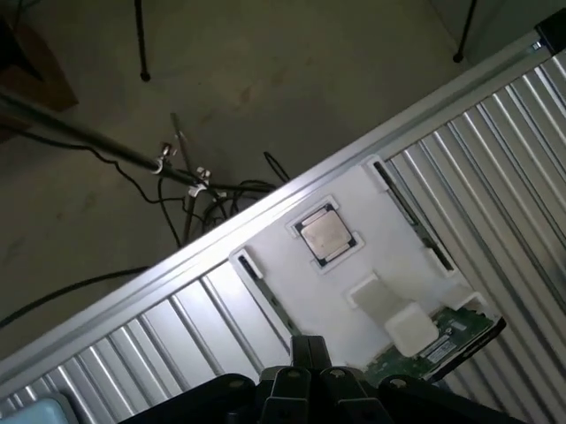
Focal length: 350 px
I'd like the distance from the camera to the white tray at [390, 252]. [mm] Somewhere near 372 mm.
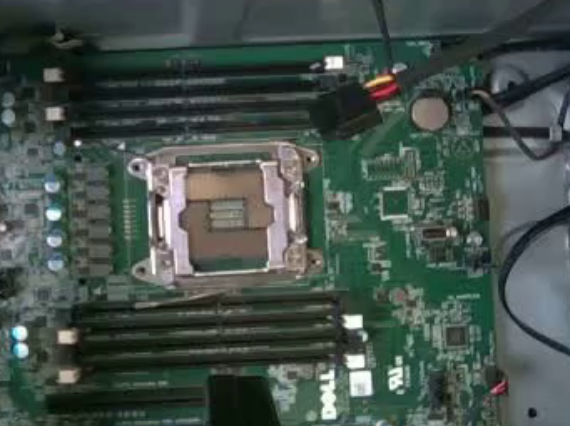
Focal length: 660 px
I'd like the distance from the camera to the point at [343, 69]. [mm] Somewhere near 359 mm.
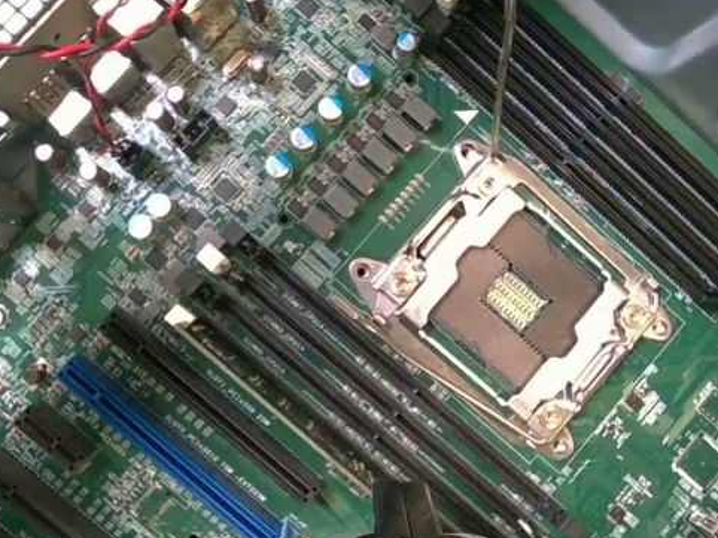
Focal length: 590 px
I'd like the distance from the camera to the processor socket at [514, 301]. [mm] Somewhere near 209 mm.
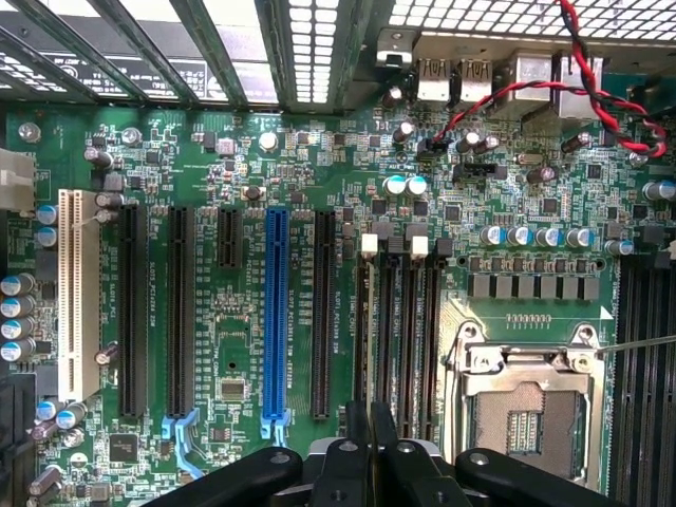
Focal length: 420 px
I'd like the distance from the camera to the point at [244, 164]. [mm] Somewhere near 183 mm.
